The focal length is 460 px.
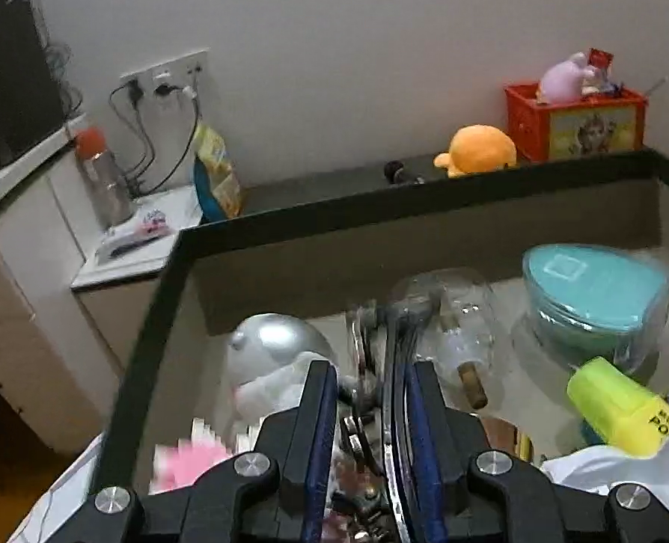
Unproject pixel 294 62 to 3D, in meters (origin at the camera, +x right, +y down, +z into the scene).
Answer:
(-0.104, -0.510, 1.046)

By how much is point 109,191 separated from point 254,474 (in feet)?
3.846

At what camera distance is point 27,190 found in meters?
0.809

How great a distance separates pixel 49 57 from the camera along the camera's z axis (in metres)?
0.946

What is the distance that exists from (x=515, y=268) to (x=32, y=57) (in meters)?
1.162

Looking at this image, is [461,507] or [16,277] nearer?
[461,507]

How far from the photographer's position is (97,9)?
3.034 feet

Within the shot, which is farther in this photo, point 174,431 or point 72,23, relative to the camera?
point 72,23

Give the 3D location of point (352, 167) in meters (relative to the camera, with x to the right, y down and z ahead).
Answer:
(0.045, -0.278, 1.209)

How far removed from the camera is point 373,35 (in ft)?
3.323

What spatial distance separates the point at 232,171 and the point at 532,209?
0.964 metres

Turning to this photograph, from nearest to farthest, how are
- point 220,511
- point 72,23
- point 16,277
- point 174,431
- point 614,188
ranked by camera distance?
1. point 220,511
2. point 174,431
3. point 614,188
4. point 16,277
5. point 72,23

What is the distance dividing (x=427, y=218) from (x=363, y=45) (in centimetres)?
94.9

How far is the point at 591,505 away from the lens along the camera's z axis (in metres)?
0.063

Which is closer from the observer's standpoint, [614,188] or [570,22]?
[614,188]

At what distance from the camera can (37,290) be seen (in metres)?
0.807

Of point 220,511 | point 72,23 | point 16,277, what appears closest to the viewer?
point 220,511

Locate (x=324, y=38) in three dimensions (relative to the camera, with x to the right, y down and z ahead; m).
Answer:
(-0.031, -0.562, 1.015)

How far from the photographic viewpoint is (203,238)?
0.236m

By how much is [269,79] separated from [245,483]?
44.45 inches

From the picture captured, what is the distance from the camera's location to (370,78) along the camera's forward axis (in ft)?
3.527

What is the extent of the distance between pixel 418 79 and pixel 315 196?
0.396m

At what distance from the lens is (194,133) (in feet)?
3.611
